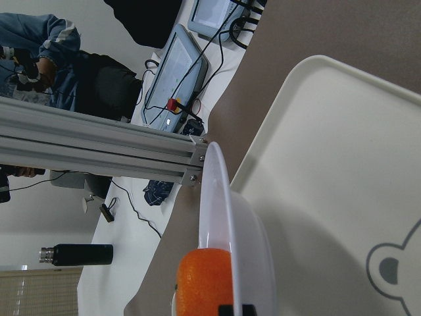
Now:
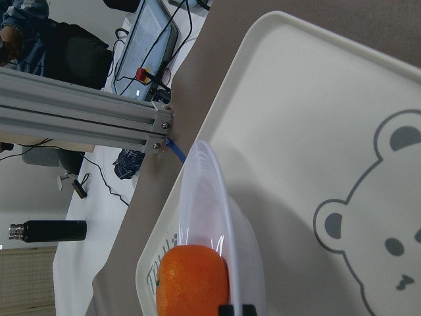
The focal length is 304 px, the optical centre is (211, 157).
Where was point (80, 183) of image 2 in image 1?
[108, 207]
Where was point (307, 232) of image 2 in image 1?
[360, 276]
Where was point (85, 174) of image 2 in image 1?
[112, 199]
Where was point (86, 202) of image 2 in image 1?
[113, 226]
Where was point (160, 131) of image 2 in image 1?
[198, 164]
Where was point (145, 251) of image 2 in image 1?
hidden
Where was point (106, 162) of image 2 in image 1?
[135, 187]
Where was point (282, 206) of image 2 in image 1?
[331, 247]
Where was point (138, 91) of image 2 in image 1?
[168, 120]
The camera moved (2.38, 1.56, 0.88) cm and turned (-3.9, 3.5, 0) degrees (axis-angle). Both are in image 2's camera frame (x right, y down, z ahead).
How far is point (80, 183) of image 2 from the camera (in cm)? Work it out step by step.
Match in image 1: (108, 207)
Lens distortion: small
Without the rotation = (108, 207) rotated by (3.9, -3.5, 0) degrees = (88, 187)
Shift in x = 88 - 80 = 8 px, too small to triangulate
Depth ≈ 118.3 cm
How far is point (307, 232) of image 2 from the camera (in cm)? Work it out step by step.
Match in image 1: (360, 276)
Lens distortion: small
Without the rotation = (360, 276) rotated by (3.9, -3.5, 0) degrees = (334, 250)
Shift in x = 334 - 307 = 27 px
Pixels from centre = 334 - 211 = 123 px
Depth = (focal length × move right - pixels from centre × move ahead) / shift = (304 × 2.38 - 123 × 0.88) / 27 = (723.52 - 108.24) / 27 = 615.28 / 27 = 22.8 cm
